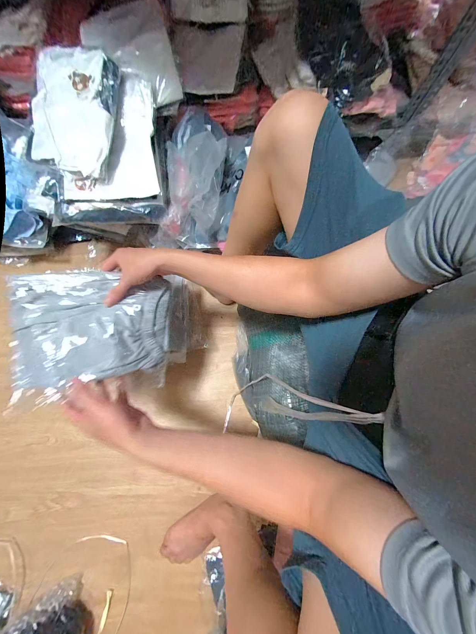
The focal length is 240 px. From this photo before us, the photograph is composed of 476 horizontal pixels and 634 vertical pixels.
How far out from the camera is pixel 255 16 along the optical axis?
0.663 m

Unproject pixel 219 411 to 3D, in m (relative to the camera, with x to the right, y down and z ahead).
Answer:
(-0.050, 0.250, 0.619)

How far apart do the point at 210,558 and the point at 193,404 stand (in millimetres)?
333

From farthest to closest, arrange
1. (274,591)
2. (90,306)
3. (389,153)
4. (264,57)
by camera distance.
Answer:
(389,153), (264,57), (90,306), (274,591)

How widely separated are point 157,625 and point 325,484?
0.587m

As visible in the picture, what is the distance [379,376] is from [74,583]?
2.503ft

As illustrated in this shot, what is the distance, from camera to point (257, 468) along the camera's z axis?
11.76 inches

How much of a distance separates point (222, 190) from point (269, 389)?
20.09 inches

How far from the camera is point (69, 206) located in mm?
561

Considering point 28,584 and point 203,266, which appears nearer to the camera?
point 203,266

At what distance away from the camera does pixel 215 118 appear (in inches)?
26.44

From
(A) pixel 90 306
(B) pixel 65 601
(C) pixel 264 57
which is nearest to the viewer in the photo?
(A) pixel 90 306

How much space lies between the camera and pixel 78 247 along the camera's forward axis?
74.4 centimetres

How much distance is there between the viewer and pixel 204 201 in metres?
0.562

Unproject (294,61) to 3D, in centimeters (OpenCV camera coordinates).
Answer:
(13.7, -63.0, 59.0)

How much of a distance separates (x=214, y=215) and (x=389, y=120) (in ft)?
1.971

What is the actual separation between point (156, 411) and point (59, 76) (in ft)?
2.685

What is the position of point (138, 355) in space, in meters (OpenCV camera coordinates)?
(-0.179, 0.069, 0.420)

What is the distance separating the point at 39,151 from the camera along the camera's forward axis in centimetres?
53.4

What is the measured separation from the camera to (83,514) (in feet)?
1.771

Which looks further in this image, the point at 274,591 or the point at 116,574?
the point at 116,574

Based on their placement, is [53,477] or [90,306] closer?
[90,306]

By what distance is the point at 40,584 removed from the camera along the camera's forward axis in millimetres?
483
